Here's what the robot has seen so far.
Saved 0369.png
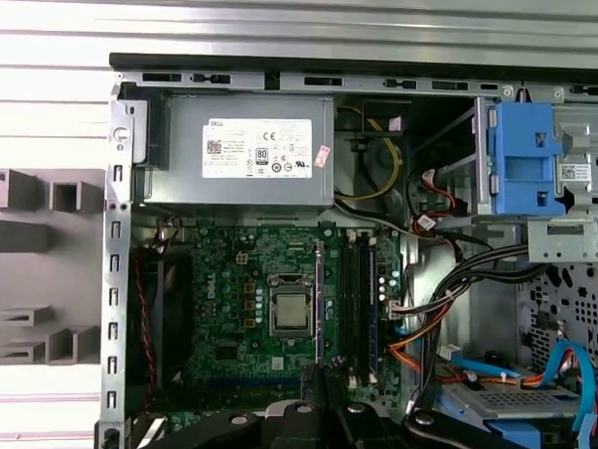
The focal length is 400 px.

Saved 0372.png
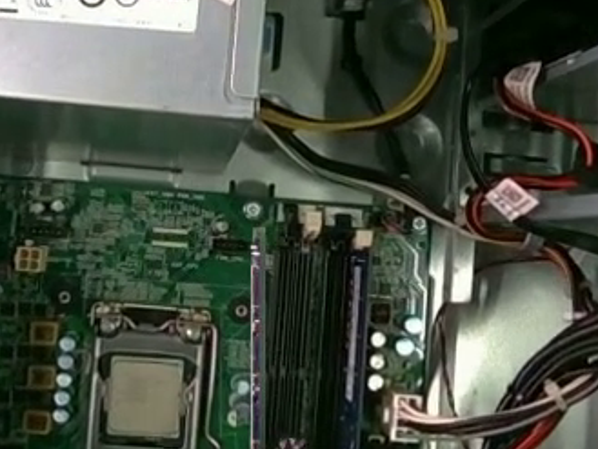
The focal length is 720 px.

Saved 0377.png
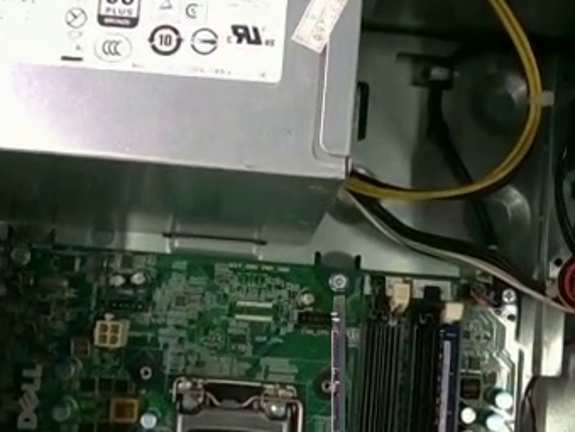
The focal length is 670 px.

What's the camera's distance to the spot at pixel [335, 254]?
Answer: 29.3 cm
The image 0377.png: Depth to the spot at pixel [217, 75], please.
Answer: 14.5 cm
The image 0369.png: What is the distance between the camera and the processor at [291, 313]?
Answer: 41.3 cm
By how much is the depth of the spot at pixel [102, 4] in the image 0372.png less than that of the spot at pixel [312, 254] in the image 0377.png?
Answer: 12.9 cm
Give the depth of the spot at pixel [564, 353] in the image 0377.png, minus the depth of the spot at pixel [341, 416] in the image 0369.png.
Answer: 18.8 cm
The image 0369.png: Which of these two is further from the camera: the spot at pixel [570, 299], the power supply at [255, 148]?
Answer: the spot at pixel [570, 299]
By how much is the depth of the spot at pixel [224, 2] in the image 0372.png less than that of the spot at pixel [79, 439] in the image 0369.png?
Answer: 24.1 cm
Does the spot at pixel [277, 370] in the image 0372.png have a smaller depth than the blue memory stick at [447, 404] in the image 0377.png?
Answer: no
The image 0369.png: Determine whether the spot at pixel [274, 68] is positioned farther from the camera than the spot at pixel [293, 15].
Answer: no
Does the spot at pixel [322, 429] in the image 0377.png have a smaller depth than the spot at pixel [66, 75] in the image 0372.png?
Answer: no
